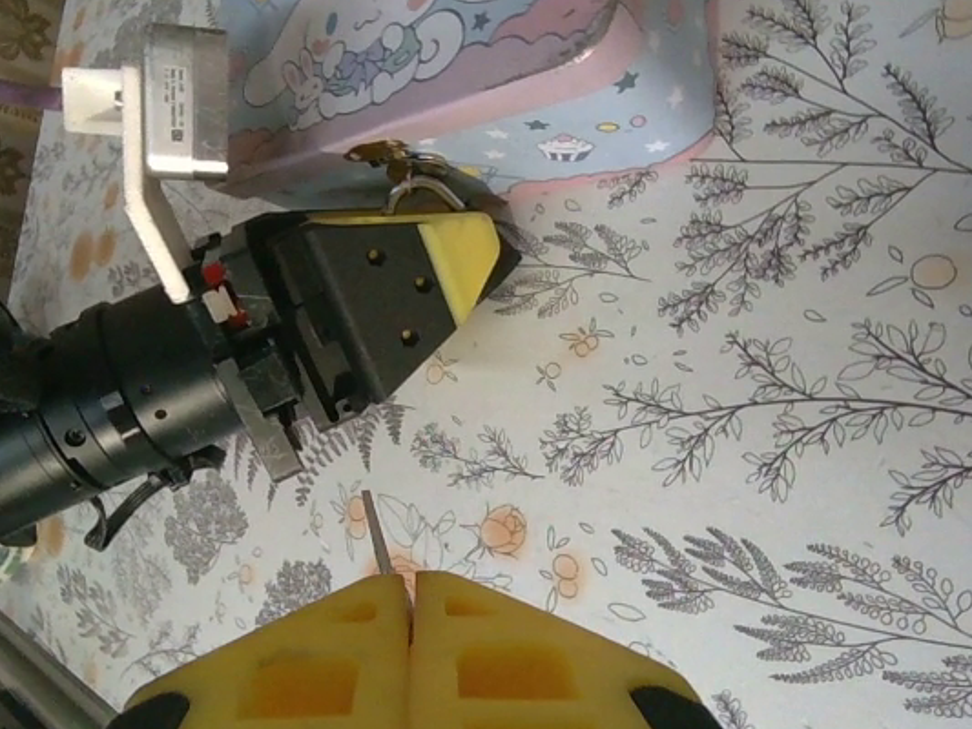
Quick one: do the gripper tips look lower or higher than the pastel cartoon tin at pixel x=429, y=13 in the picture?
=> lower
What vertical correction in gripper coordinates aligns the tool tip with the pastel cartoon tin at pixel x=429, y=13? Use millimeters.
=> up by 71
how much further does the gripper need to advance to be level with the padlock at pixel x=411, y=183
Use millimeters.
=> 166
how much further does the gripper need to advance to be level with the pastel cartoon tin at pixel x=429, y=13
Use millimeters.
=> 152
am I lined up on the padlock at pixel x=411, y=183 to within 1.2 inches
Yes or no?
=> yes
